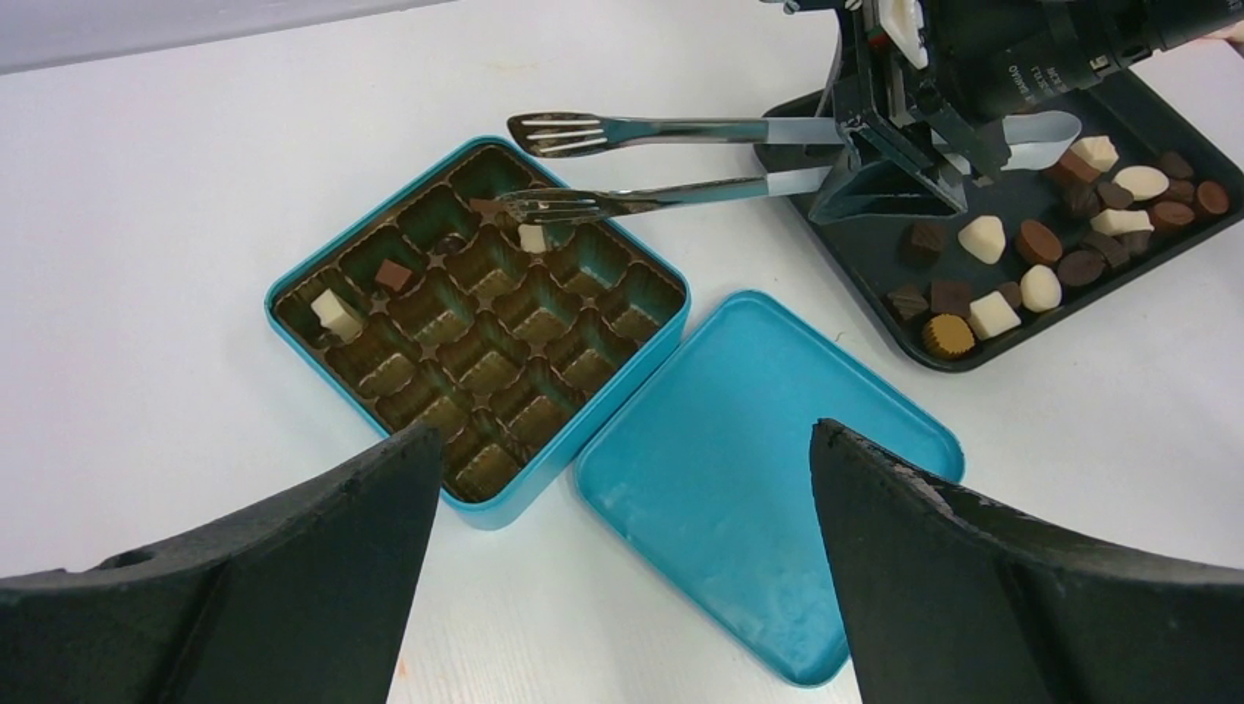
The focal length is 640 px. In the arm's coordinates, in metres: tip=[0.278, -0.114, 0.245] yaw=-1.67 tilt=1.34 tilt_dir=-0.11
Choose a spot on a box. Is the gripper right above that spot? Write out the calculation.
Box: at (476, 317)
Going straight down, the gripper lands at: (608, 570)
Error right in the image ≈ -0.082 m
Error up in the image ≈ 0.142 m
Image right, in the arm's axes = (cos(yaw), sin(yaw)) = (cos(-1.67), sin(-1.67)) = (-0.099, -0.995)
Image up, in the arm's axes = (-sin(yaw), cos(yaw)) = (0.995, -0.099)
Move = error right × image right + error up × image up = -0.082 × (-0.099, -0.995) + 0.142 × (0.995, -0.099) = (0.149, 0.068) m
Target = tip + move = (0.278, -0.114) + (0.149, 0.068) = (0.427, -0.046) m
Distance to move = √(0.149² + 0.068²) = 0.164 m
Lined up (within 0.02 m)? 0.164 ≥ 0.02, so no
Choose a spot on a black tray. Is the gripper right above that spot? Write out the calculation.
Black tray: at (879, 264)
Going straight down, the gripper lands at: (608, 570)
Error right in the image ≈ 0.192 m
Error up in the image ≈ 0.210 m
Image right, in the arm's axes = (cos(yaw), sin(yaw)) = (cos(-1.67), sin(-1.67)) = (-0.099, -0.995)
Image up, in the arm's axes = (-sin(yaw), cos(yaw)) = (0.995, -0.099)
Move = error right × image right + error up × image up = 0.192 × (-0.099, -0.995) + 0.210 × (0.995, -0.099) = (0.190, -0.212) m
Target = tip + move = (0.278, -0.114) + (0.190, -0.212) = (0.468, -0.326) m
Distance to move = √(0.190² + (-0.212)²) = 0.285 m
Lined up (within 0.02 m)? 0.285 ≥ 0.02, so no
